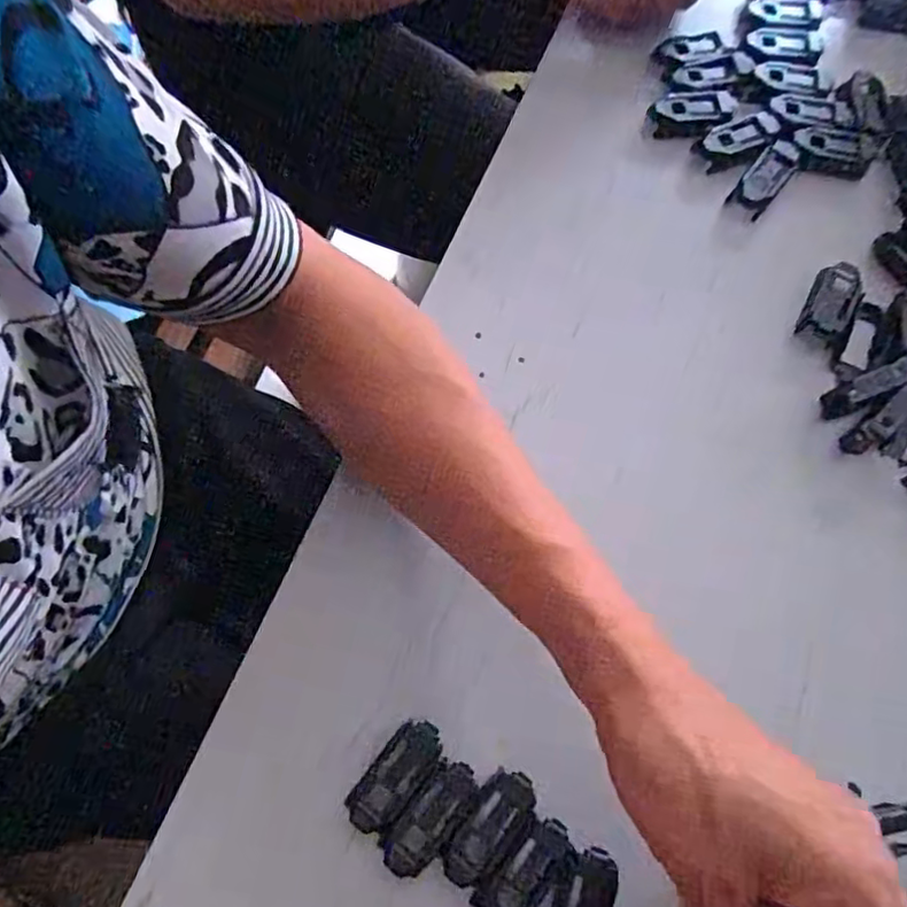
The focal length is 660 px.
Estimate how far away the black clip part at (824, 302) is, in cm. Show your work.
Opposite edges: (847, 263), (817, 338)
True size ≈ 4.4 cm
Size in pixels = √((847 - 817)² + (338 - 263)²) = 81 px
Distance = focal length × true size / size in pixels = 660 × 4.4 / 81 = 35.9 cm
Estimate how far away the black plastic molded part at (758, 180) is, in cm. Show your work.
Opposite edges: (793, 143), (741, 208)
True size ≈ 4.9 cm
Size in pixels = √((793 - 741)² + (208 - 143)²) = 83 px
Distance = focal length × true size / size in pixels = 660 × 4.9 / 83 = 39.0 cm
